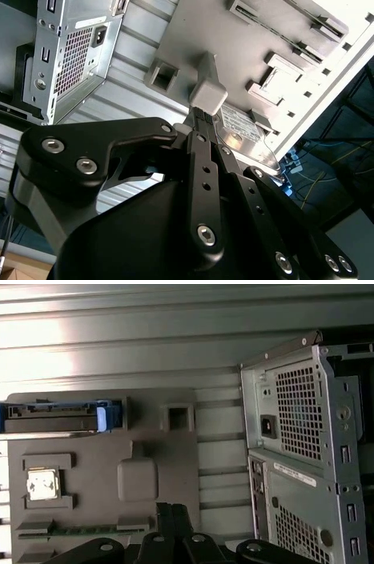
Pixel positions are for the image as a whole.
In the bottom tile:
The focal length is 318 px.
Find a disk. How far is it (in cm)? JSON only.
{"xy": [36, 420], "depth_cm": 21.7}
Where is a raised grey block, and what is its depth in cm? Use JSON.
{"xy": [136, 479], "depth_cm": 22.8}
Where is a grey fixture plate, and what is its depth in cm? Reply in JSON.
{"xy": [156, 451], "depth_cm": 36.9}
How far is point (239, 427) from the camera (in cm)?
37.7
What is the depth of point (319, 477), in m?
0.223
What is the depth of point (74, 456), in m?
0.366
